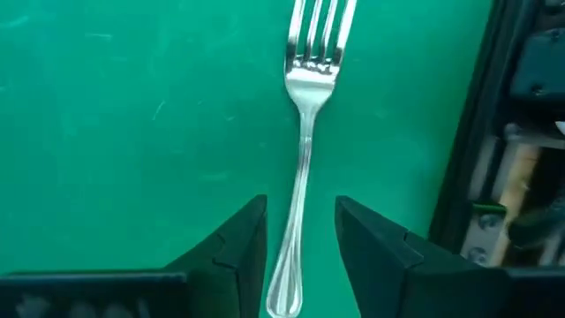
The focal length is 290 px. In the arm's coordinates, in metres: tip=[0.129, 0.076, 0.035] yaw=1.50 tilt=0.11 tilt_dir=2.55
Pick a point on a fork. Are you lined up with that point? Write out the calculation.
Fork: pixel (305, 132)
Going straight down, the gripper lands at: (298, 174)
Error right in the picture ≈ 0.003 m
Error up in the picture ≈ 0.022 m
Picture right, in the arm's axes = (cos(yaw), sin(yaw)) = (cos(1.50), sin(1.50)) = (0.071, 0.997)
Picture up, in the arm's axes = (-sin(yaw), cos(yaw)) = (-0.997, 0.071)
Move = error right * picture right + error up * picture up = 0.003 * (0.071, 0.997) + 0.022 * (-0.997, 0.071) = (-0.022, 0.005) m
New position = tip + move = (0.129, 0.076) + (-0.022, 0.005) = (0.107, 0.081) m
Length of the move = sqrt((-0.022)^2 + 0.005^2) = 0.023 m
Lined up (within 0.02 m)? 0.023 >= 0.02, so no
